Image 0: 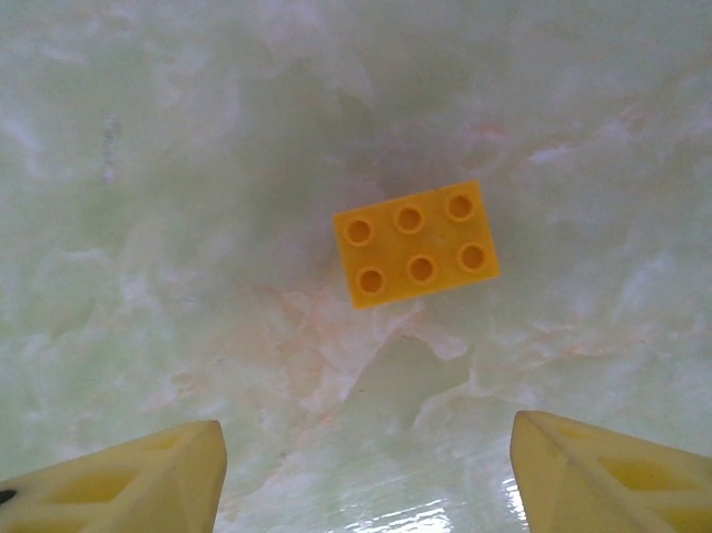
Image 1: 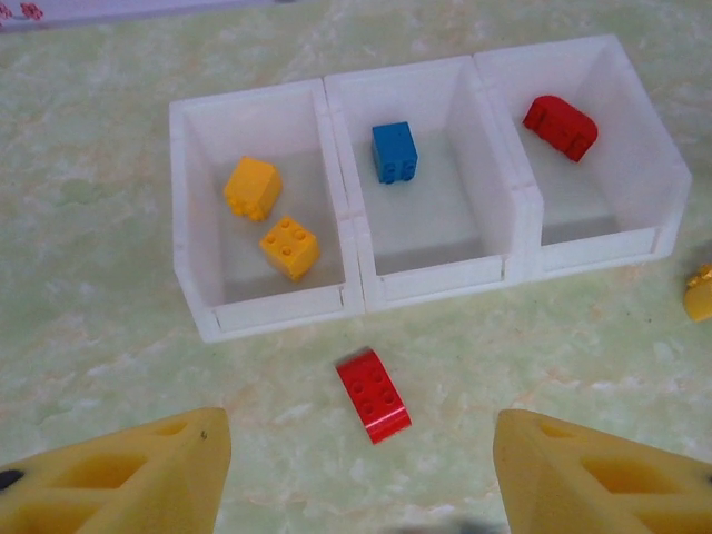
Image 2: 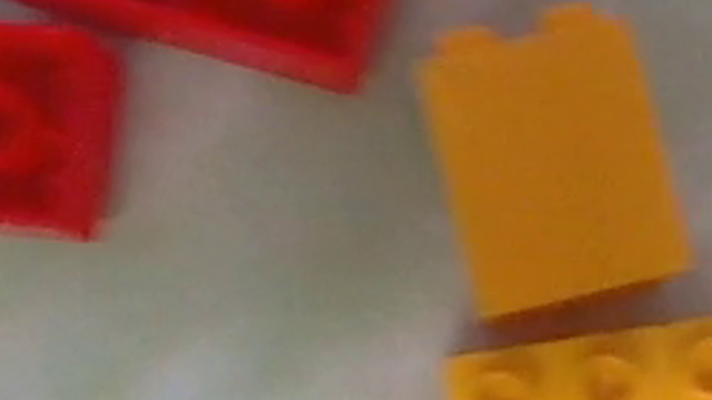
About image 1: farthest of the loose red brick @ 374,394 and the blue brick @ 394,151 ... the blue brick
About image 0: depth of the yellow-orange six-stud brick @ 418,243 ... 13.7 cm
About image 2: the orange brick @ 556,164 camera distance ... 16.1 cm
